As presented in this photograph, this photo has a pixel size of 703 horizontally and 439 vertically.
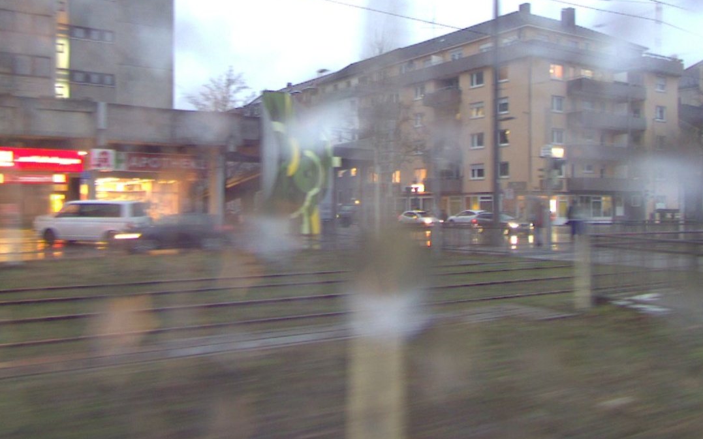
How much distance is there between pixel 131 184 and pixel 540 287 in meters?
40.2

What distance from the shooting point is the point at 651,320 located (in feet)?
26.0

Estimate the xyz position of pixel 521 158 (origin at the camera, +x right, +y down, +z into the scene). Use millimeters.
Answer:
(14451, -5112, 56825)

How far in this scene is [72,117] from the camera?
30.7 meters

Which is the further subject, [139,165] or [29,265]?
[139,165]

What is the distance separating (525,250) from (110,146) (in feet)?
71.3

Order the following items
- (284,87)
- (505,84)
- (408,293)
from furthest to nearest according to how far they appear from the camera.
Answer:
(505,84) > (284,87) > (408,293)

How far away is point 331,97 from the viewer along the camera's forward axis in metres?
79.4

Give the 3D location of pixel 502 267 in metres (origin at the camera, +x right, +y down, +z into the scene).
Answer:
(3.24, 1.00, 14.39)

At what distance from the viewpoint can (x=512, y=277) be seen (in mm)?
12381

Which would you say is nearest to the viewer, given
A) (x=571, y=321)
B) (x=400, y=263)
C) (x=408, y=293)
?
(x=571, y=321)

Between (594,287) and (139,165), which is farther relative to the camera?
(139,165)

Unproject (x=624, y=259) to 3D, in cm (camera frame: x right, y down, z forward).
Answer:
(413, 57, 1030)

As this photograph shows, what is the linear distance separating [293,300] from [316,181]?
79.3 feet

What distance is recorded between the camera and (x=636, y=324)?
7620 millimetres

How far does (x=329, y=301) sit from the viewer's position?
365 inches

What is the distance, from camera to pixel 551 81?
57876 mm

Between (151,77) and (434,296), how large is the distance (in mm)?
49524

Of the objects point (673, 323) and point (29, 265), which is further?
point (29, 265)

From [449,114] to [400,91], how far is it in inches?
346

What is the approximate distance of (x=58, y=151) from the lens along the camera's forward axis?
31.7 metres

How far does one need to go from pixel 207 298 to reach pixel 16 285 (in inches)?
140

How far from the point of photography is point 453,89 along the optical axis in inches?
2440
